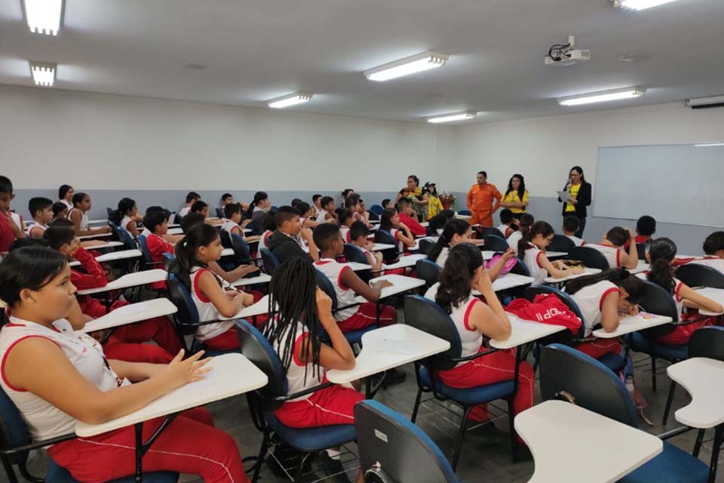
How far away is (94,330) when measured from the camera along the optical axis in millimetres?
2363

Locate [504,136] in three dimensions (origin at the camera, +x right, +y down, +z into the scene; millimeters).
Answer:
(3439, -2527, 10727)

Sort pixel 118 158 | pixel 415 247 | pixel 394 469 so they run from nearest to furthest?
pixel 394 469 → pixel 415 247 → pixel 118 158

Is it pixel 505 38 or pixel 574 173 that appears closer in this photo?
pixel 505 38

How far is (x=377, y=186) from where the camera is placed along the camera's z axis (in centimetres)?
1093

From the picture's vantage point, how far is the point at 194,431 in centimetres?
168

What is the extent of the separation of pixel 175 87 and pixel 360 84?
291 centimetres

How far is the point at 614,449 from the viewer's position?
4.67ft

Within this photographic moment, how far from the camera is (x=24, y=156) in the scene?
23.1 ft

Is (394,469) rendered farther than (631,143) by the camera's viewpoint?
No

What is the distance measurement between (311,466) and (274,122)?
26.4 feet

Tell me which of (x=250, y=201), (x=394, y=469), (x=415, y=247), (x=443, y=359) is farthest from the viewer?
(x=250, y=201)

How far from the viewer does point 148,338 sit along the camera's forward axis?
9.72 feet

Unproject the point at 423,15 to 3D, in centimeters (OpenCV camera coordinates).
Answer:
(50, -184, 361)

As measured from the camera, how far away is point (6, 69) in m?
5.82

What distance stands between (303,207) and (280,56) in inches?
93.7

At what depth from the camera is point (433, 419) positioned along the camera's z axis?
2.86 meters

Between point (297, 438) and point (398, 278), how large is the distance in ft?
6.52

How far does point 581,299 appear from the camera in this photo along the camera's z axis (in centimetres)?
266

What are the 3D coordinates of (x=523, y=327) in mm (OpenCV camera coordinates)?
(881, 470, 2416)

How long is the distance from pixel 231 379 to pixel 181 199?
24.2ft

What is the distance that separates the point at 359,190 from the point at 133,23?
23.1 feet

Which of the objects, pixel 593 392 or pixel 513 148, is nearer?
pixel 593 392
